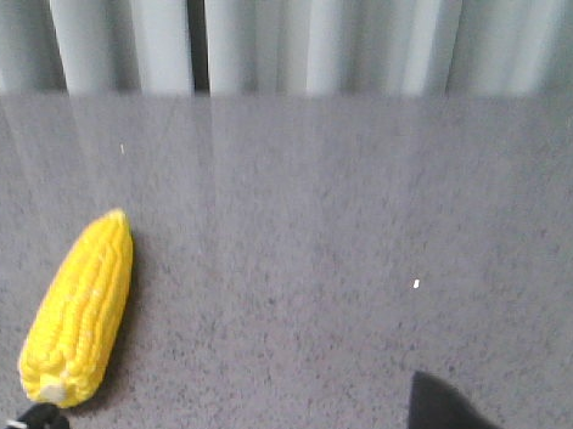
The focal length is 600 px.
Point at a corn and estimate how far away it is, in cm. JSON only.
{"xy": [66, 353], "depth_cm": 33.3}
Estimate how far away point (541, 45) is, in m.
0.635
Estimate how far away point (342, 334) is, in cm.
39.8
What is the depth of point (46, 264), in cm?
46.5
